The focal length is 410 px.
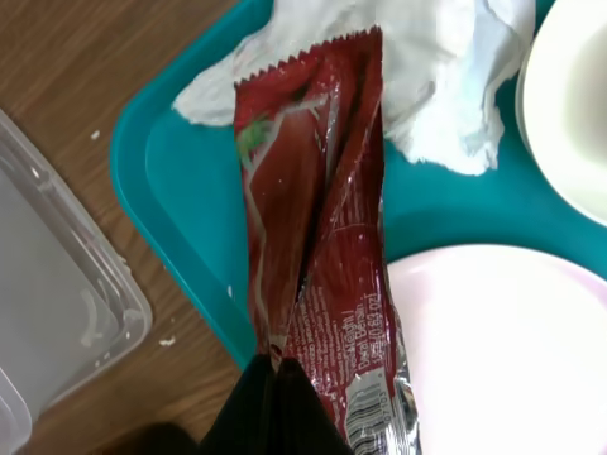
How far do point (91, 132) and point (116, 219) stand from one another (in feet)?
0.185

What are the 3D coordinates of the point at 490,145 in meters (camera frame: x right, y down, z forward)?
(0.092, -0.040, 0.209)

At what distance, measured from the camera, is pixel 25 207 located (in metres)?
0.260

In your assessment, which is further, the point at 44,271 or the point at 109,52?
the point at 44,271

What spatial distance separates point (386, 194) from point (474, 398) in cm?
13.2

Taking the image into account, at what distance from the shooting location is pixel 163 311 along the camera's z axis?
0.268m

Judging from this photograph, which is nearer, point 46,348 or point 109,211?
point 109,211

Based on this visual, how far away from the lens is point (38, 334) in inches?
11.06

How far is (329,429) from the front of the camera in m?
0.061

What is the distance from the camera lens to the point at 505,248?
20.8 cm

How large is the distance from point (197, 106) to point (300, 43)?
6.2 centimetres

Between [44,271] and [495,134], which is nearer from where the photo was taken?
[495,134]

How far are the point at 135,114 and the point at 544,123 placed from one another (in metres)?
0.199

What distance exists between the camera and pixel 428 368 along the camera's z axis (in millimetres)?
246

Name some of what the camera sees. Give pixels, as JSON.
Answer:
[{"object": "red wrapper", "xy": [320, 228]}]

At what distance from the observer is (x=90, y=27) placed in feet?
0.761

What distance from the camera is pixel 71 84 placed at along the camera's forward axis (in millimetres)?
241

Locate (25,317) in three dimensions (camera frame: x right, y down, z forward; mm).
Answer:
(-199, 65, 278)
